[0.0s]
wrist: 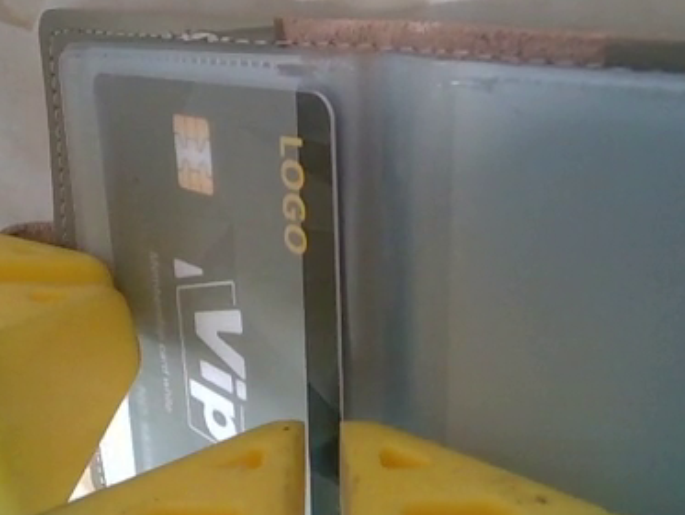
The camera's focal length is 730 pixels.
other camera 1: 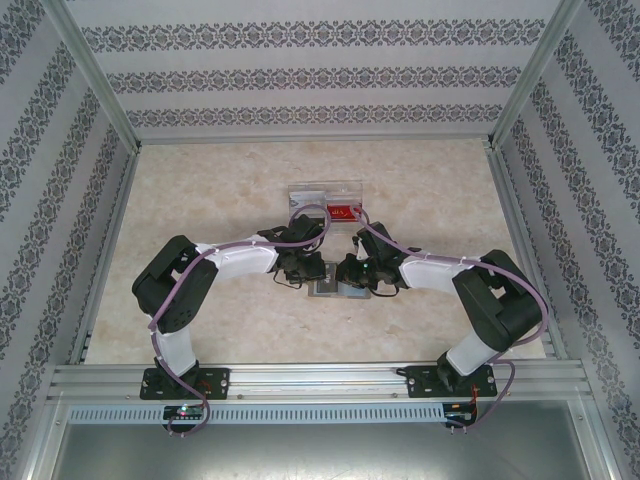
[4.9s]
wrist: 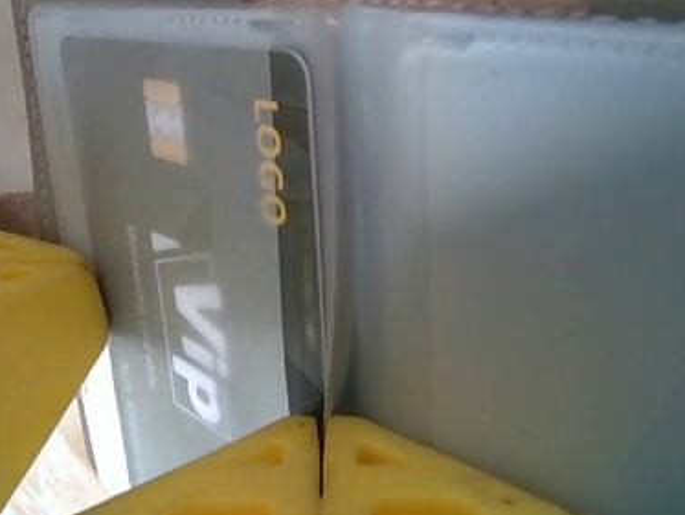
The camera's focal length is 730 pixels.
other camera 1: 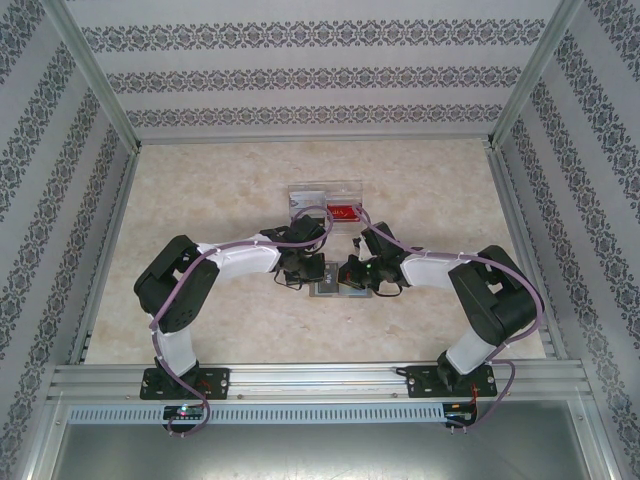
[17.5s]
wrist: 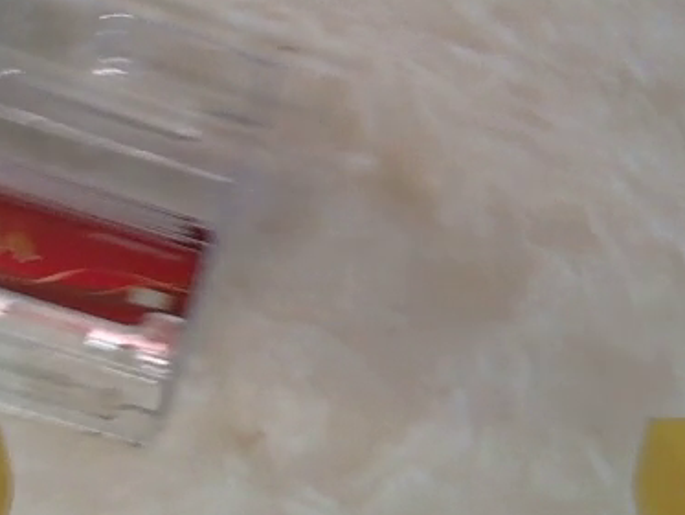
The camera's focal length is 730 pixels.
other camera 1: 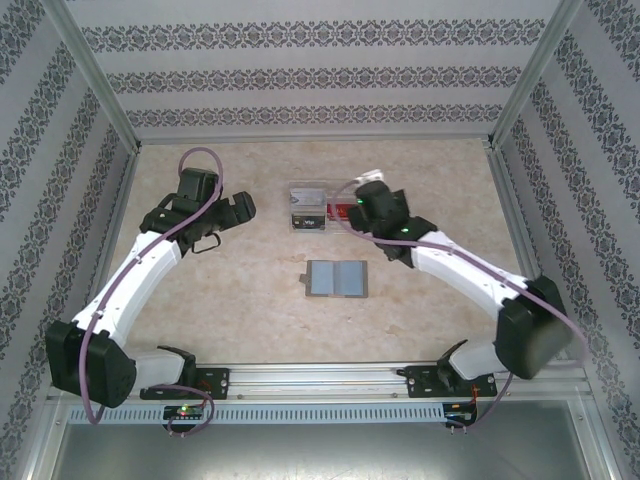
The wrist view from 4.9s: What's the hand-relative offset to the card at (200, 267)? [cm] It's 1.7 centimetres to the left, 1.8 centimetres up and 1.8 centimetres forward.
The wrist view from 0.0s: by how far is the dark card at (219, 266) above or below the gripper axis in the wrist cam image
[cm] Target offset 1.4 centimetres up.
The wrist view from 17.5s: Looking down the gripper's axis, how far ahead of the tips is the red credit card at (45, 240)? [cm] It's 11.5 centimetres.
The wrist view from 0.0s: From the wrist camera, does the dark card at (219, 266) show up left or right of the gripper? Left!
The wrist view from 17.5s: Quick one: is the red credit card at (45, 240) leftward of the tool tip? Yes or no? yes
